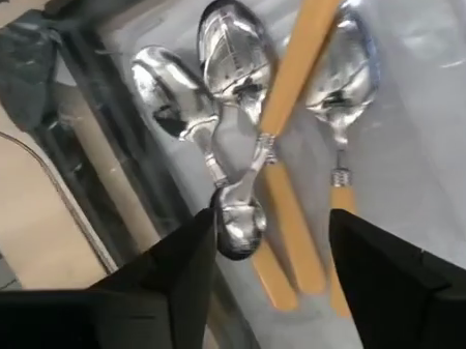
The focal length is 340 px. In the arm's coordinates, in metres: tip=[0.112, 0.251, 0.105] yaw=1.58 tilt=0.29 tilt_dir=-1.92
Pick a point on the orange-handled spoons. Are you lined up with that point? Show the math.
Orange-handled spoons: pixel (296, 90)
Spot straight below the gripper: (302, 160)
Offset right in the picture ≈ -0.002 m
Offset up in the picture ≈ 0.040 m
Picture right, in the arm's axes = (cos(yaw), sin(yaw)) = (cos(1.58), sin(1.58)) = (-0.009, 1.000)
Picture up, in the arm's axes = (-sin(yaw), cos(yaw)) = (-1.000, -0.009)
Move = offset right × picture right + offset up × picture up = -0.002 × (-0.009, 1.000) + 0.040 × (-1.000, -0.009) = (-0.040, -0.002) m
Goal = tip + move = (0.112, 0.251) + (-0.040, -0.002) = (0.072, 0.249) m
Length of the move = √((-0.040)² + (-0.002)²) = 0.040 m
Lined up (within 0.02 m)? 0.040 ≥ 0.02, so no
